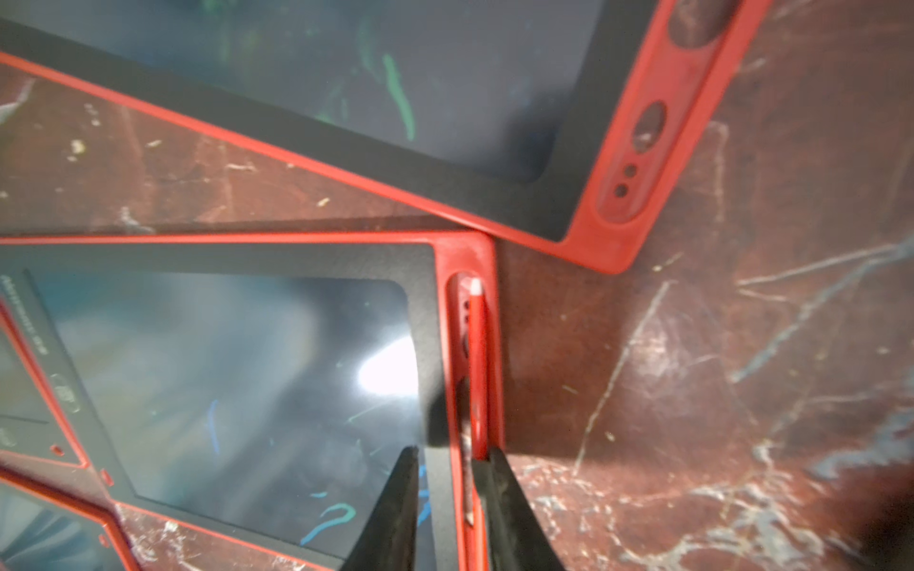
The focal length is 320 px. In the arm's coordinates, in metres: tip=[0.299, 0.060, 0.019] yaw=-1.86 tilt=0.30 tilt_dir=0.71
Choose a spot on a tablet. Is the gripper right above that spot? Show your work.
Tablet: at (255, 361)
Spot straight below the gripper: (456, 448)
Error right in the image ≈ -0.075 m
Error up in the image ≈ 0.016 m
Image right, in the arm's axes = (cos(yaw), sin(yaw)) = (cos(-1.86), sin(-1.86)) = (-0.285, -0.958)
Image up, in the arm's axes = (-sin(yaw), cos(yaw)) = (0.958, -0.285)
Move = error right × image right + error up × image up = -0.075 × (-0.285, -0.958) + 0.016 × (0.958, -0.285) = (0.037, 0.067) m
Target = tip + move = (0.299, 0.060) + (0.037, 0.067) = (0.336, 0.127) m
Distance to move = √(0.037² + 0.067²) = 0.077 m
Lined up (within 0.02 m)? 0.077 ≥ 0.02, so no
